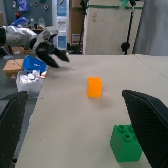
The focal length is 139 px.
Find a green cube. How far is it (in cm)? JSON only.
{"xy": [125, 142], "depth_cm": 17.3}
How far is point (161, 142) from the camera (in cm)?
6.3
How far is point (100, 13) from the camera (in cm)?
108.6
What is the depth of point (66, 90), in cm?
35.6
